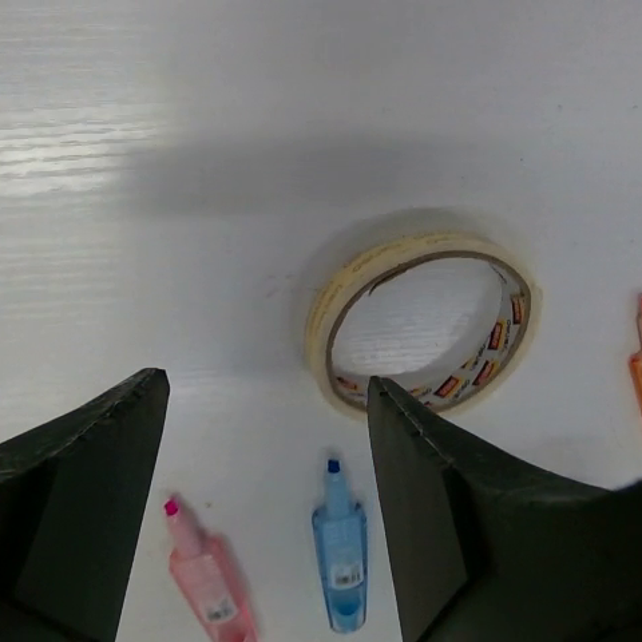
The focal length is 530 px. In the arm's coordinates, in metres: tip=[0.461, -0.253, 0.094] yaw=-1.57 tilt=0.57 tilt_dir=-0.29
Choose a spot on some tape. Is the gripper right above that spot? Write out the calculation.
Tape: at (447, 391)
Where the gripper would land: (239, 309)
Error right in the picture ≈ 0.093 m
Error up in the picture ≈ -0.042 m
Picture right, in the arm's axes = (cos(yaw), sin(yaw)) = (cos(-1.57), sin(-1.57)) = (0.001, -1.000)
Picture up, in the arm's axes = (-sin(yaw), cos(yaw)) = (1.000, 0.001)
Move = error right · picture right + error up · picture up = 0.093 · (0.001, -1.000) + (-0.042) · (1.000, 0.001) = (-0.042, -0.093) m
Target = tip + move = (0.461, -0.253) + (-0.042, -0.093) = (0.419, -0.346) m
Distance to move = √((-0.042)² + (-0.093)²) = 0.102 m
Lined up (within 0.02 m)? 0.102 ≥ 0.02, so no
